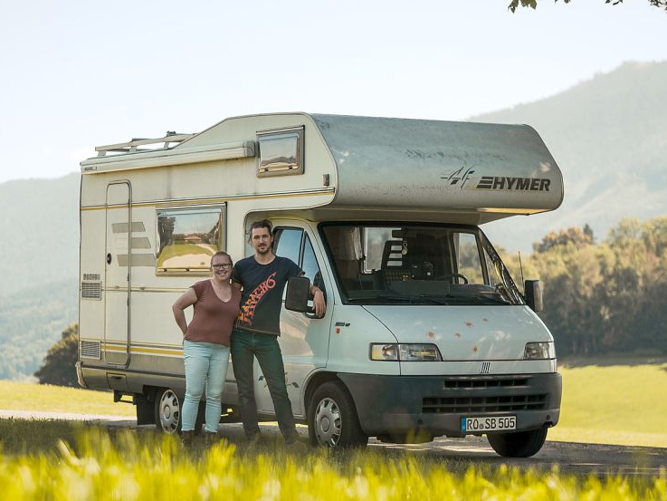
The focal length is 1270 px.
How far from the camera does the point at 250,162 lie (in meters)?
12.5

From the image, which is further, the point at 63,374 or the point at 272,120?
the point at 63,374

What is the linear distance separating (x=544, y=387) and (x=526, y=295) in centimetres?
117

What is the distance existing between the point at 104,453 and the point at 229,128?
8401 mm

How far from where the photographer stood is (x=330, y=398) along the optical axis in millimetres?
11512

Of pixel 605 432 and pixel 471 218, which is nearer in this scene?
pixel 471 218

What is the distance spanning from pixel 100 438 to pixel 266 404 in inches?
283

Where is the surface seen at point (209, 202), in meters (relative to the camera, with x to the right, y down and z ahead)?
(-1.28, -0.49, 13.00)

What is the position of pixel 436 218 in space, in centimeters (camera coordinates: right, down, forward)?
(102, -31, 1251)

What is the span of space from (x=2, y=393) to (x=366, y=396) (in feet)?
61.1

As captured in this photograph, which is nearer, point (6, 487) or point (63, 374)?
point (6, 487)

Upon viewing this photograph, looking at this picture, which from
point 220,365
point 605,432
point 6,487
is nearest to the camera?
point 6,487

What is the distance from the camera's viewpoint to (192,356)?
11.5 m

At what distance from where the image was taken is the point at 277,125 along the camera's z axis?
12.1 metres

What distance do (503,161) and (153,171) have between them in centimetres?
399

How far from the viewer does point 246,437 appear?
39.9 feet

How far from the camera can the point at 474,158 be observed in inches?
477

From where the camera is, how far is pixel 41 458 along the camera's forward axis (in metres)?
4.93

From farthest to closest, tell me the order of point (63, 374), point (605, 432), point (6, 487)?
point (63, 374), point (605, 432), point (6, 487)

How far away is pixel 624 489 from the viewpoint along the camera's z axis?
490 centimetres

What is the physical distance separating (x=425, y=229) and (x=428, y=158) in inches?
32.4

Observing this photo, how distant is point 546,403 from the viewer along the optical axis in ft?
39.2

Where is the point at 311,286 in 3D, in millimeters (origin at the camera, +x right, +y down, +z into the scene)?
(-195, 326, 11390)
